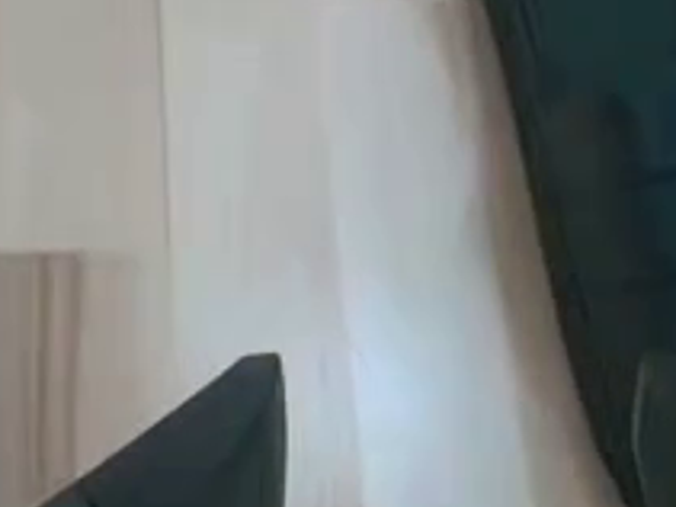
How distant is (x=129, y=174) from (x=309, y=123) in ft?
0.17

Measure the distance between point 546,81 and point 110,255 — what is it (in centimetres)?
12.7

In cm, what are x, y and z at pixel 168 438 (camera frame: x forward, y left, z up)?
(8.5, 1.4, -1.5)

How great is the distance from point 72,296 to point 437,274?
0.10 meters

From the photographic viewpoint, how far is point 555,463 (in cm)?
27.5

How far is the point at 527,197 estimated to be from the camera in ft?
0.99

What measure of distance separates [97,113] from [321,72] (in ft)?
0.21

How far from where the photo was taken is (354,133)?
0.30 m

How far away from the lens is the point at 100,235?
26.7cm

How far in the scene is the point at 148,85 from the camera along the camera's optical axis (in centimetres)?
28.5

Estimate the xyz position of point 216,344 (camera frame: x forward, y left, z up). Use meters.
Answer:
(0.265, 0.030, -0.023)

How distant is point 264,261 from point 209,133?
3.9cm

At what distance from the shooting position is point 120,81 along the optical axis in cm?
28.4

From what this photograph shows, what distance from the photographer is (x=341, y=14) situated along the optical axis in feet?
1.01

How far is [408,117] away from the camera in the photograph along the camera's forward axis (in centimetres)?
30.2

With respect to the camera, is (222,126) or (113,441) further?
(222,126)

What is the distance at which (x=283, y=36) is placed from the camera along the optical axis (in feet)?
0.99

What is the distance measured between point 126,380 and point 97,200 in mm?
48

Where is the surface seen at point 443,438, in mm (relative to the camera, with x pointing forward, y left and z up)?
(270, -27, -47)
